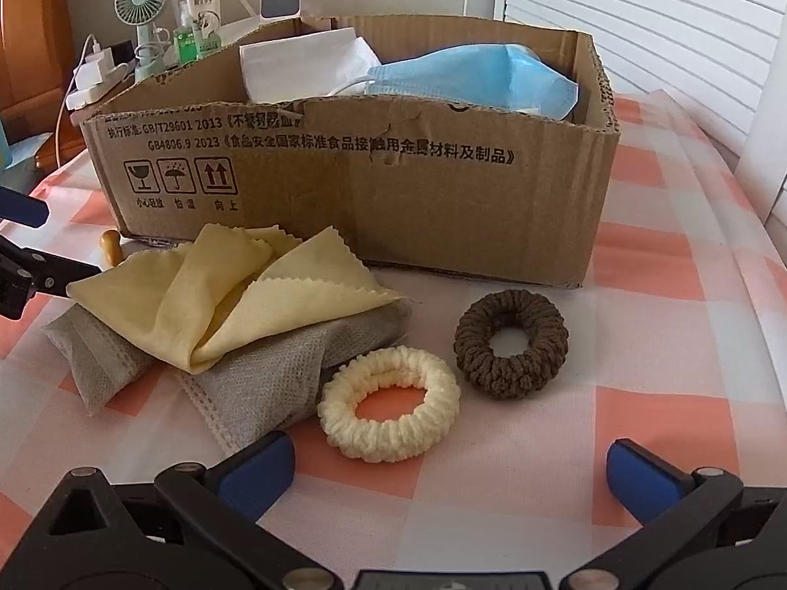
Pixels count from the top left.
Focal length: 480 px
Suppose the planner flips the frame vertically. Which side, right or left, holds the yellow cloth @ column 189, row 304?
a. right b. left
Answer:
b.
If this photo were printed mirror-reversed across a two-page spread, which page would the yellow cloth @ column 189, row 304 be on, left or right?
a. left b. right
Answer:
b.
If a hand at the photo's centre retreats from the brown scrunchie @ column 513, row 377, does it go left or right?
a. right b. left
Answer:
b.
